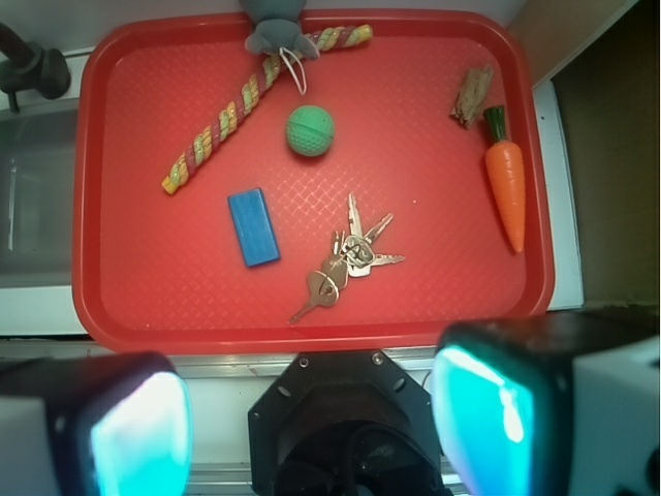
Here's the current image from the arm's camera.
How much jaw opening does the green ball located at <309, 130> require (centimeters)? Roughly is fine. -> 4 cm
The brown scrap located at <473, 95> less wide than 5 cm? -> yes
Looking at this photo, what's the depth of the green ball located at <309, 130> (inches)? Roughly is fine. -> 11 in
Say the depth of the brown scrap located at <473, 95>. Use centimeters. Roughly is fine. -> 31 cm
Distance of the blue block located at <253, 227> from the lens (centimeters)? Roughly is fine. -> 30 cm
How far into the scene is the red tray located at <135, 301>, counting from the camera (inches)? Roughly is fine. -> 12 in
